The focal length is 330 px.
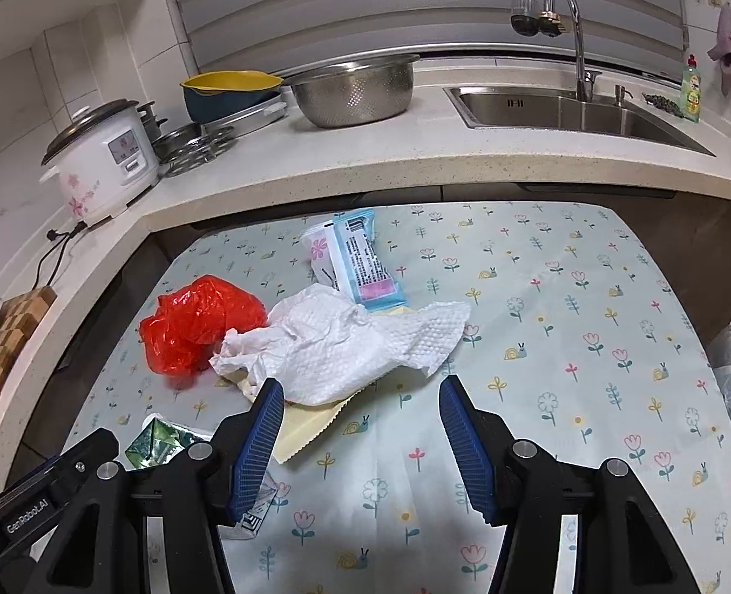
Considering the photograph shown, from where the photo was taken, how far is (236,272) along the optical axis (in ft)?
1.367

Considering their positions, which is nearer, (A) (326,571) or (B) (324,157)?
(A) (326,571)

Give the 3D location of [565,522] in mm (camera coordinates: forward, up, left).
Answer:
(144, -139, -125)

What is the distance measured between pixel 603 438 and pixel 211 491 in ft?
0.781

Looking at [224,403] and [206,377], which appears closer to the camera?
[224,403]

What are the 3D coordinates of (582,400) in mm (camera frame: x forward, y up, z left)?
(201, -76, -161)

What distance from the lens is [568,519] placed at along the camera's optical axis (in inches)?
5.73

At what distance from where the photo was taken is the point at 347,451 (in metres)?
0.217

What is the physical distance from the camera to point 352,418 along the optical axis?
23.6cm

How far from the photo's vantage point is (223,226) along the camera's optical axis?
1.667ft

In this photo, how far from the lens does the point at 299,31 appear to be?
0.731 m

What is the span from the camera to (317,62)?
802 mm

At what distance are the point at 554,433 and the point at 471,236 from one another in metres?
0.240

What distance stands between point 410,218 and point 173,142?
72.8 cm

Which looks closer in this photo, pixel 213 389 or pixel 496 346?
pixel 496 346

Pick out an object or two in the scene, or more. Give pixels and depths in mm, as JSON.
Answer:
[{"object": "crinkly red plastic bag", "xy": [196, 322], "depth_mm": 244}, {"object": "blue wrapper", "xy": [359, 262], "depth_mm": 302}]

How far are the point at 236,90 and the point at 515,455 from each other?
83.7 centimetres

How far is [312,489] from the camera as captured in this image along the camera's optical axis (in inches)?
7.86
